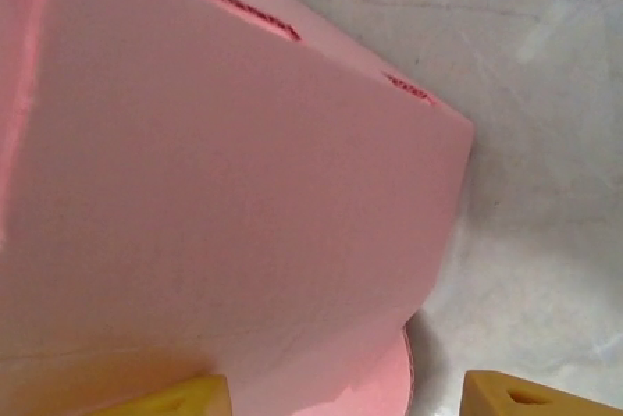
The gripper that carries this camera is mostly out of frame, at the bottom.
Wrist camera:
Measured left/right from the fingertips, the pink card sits 0.020 m left.
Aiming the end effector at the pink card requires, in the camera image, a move up.
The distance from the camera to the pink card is 0.072 m.
